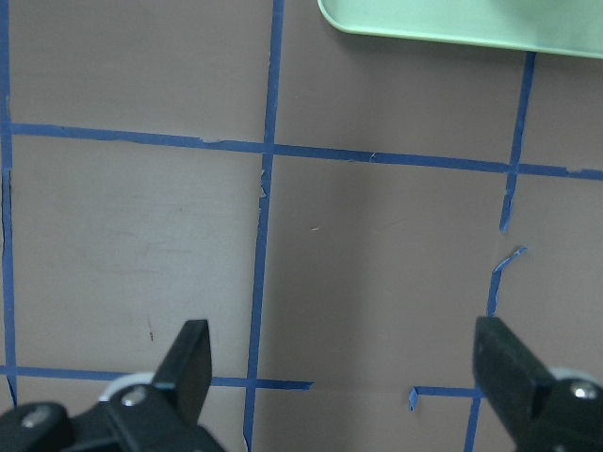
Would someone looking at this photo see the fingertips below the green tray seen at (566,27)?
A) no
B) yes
B) yes
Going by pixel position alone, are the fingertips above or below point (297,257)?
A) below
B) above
A) below
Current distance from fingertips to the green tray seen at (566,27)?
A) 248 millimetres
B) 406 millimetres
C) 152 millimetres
B) 406 millimetres
